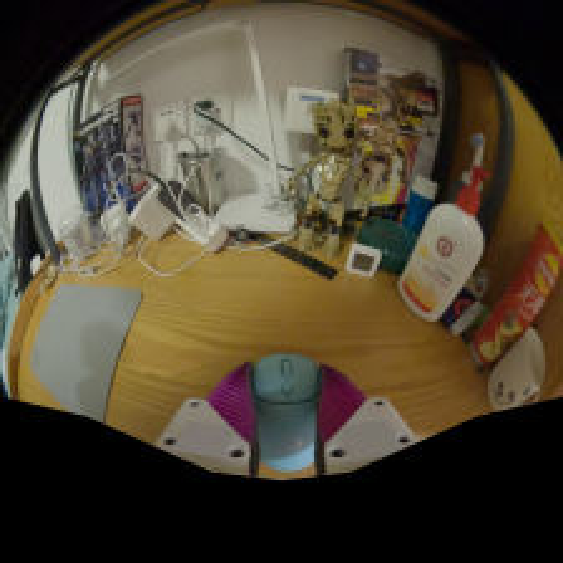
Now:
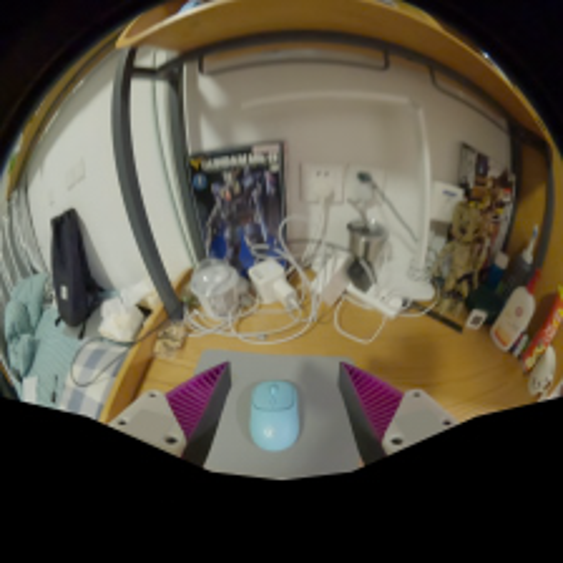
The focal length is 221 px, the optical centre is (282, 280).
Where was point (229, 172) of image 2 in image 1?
[91, 133]
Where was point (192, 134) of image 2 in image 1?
[87, 113]
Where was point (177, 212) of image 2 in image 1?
[74, 175]
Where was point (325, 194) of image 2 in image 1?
[166, 131]
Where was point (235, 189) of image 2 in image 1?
[93, 146]
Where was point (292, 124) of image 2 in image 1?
[147, 81]
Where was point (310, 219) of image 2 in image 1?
[162, 159]
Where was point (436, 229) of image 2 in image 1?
[312, 152]
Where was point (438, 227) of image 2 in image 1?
[315, 148]
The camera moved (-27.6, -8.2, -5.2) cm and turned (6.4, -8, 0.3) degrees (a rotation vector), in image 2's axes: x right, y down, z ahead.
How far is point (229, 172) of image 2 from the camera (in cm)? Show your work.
In image 1: (91, 133)
Lens distortion: too large to triangulate
Depth by eye ≈ 36.6 cm
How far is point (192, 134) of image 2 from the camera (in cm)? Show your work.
In image 1: (87, 113)
Lens distortion: too large to triangulate
Depth by eye ≈ 38.6 cm
